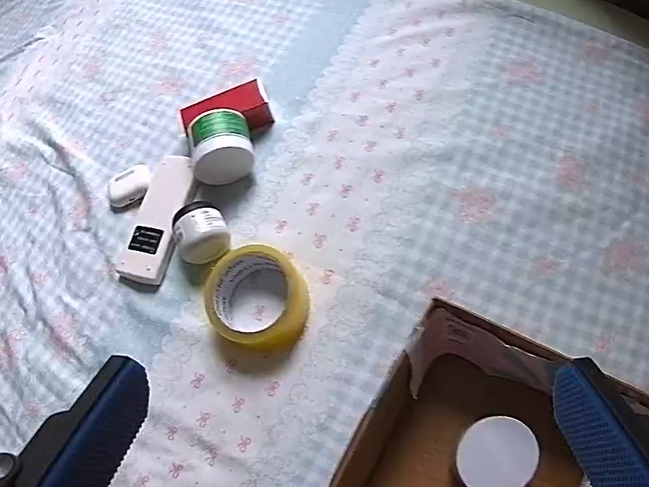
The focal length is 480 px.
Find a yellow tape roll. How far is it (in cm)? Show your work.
Position in the image: (257, 300)
Edges: (207, 281), (308, 311)
Apparent span = √((308 − 207)² + (311 − 281)²) = 105 px
True span ≈ 10.3 cm
Depth = focal length × true span ÷ apparent span = 480 × 10.3 ÷ 105 = 47.1 cm
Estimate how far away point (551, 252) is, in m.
0.459
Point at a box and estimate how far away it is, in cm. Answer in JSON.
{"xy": [462, 367], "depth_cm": 41.4}
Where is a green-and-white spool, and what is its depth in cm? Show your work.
Position in the image: (221, 151)
Edges: (215, 109), (226, 183)
Apparent span = √((226 − 215)² + (183 − 109)²) = 75 px
True span ≈ 8.3 cm
Depth = focal length × true span ÷ apparent span = 480 × 8.3 ÷ 75 = 53.1 cm
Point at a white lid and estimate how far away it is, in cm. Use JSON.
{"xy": [496, 456], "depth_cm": 34.3}
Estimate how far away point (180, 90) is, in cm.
61.0
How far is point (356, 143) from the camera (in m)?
0.541
